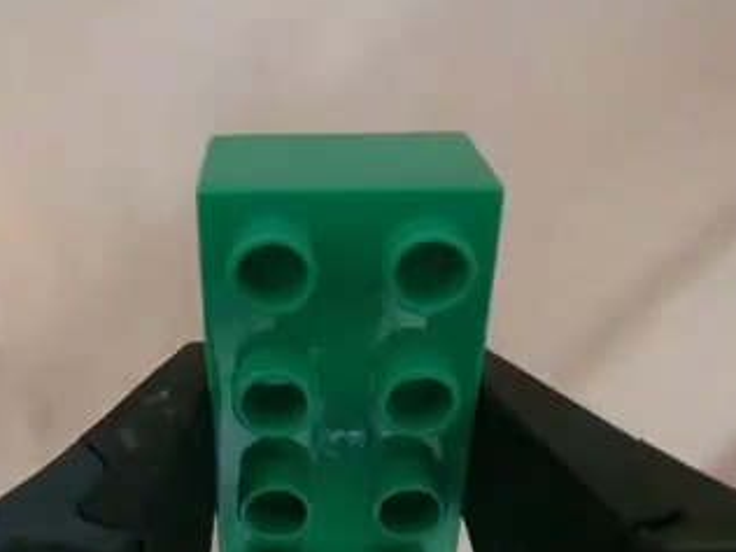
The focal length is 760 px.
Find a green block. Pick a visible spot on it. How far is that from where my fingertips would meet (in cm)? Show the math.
Where the fingertips would meet: at (327, 390), depth ≈ 11.0 cm
Green block: at (348, 217), depth ≈ 7.6 cm
Forward = object depth − fingertip depth = 7.6 − 11.0 = -3.4 cm
Right of the fingertips ≈ -0.1 cm
Down from the fingertips ≈ -2.3 cm
Total distance = √(forward² + right² + down²) = √((-3.4)² + (-0.1)² + (-2.3)²) = 4.1 cm
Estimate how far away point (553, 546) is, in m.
0.07
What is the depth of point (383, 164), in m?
0.08
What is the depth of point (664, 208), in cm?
19.5
